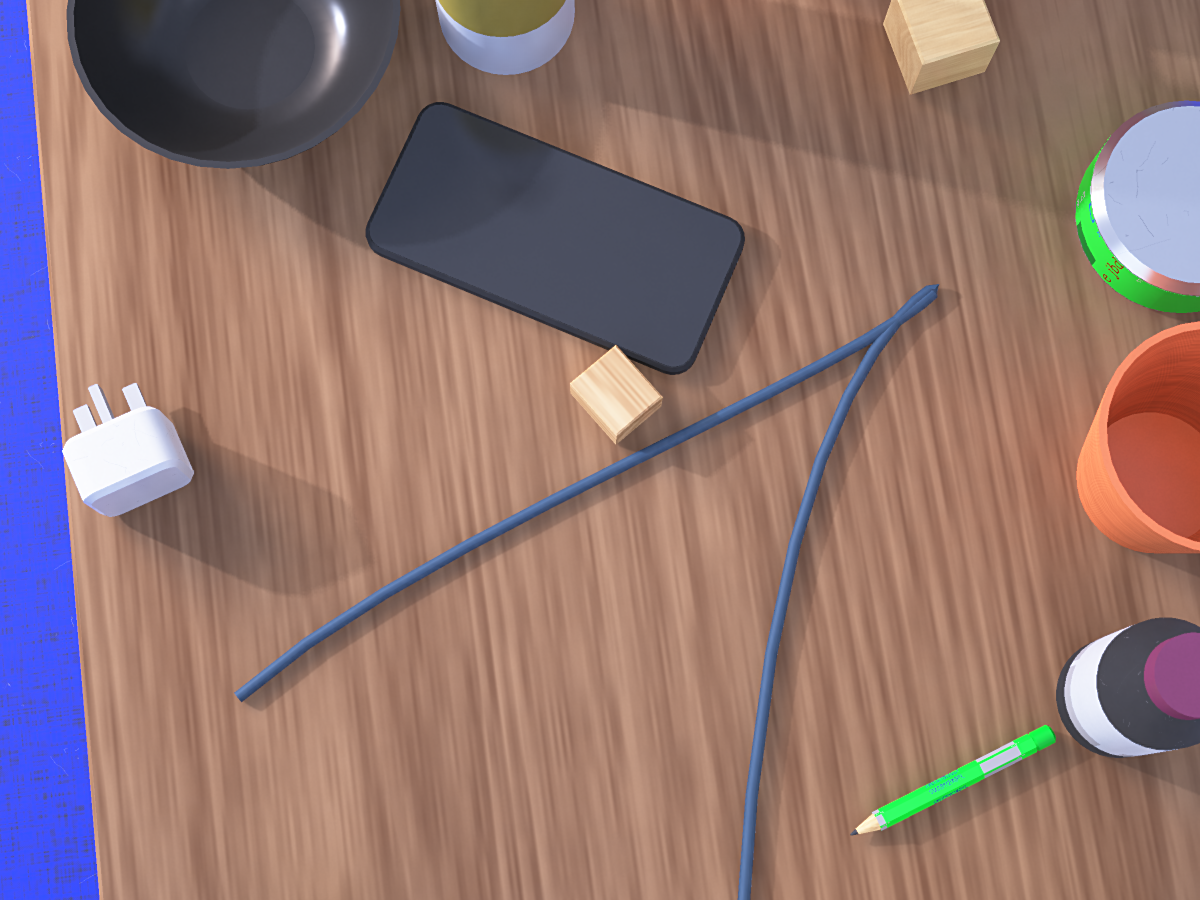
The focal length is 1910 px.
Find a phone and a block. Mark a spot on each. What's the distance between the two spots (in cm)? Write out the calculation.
Phone: at (556, 237), depth: about 81.0 cm
Block: at (616, 394), depth: about 78.6 cm
Gap in the image plane: about 7.2 cm
Depth gap = 81.0 - 78.6 = 2.4 cm
Distance = sqrt(gap in the image plane^2 + depth gap^2) = sqrt(7.2^2 + 2.4^2) = 7.6 cm
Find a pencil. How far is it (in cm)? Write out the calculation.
Position in the image: (957, 780)
Opposite edges: (850, 834), (1053, 732)
Size in pixels = sqrt((1053 - 850)^2 + (834 - 732)^2) = 227 px
True size: about 9.2 cm
Depth = focal length * true size / size in pixels = 1910 * 9.2 / 227 = 77.4 cm
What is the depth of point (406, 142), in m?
0.820
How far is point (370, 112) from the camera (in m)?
0.831
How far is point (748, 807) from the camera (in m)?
0.765
